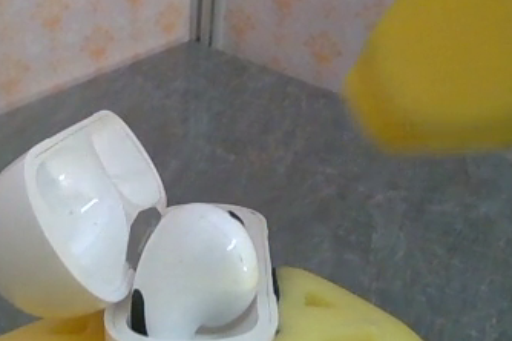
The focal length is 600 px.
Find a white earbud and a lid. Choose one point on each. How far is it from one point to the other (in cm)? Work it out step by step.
White earbud: at (196, 272), depth ≈ 7.1 cm
Lid: at (57, 214), depth ≈ 7.1 cm
Difference in the image plane ≈ 1.8 cm
Depth difference = 7.1 - 7.1 = 0.0 cm
Distance = √(difference in the image plane² + depth difference²) = √(1.8² + 0.0²) = 1.8 cm
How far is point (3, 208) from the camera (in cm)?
6.8
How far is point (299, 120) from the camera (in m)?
0.72
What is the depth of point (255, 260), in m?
0.07
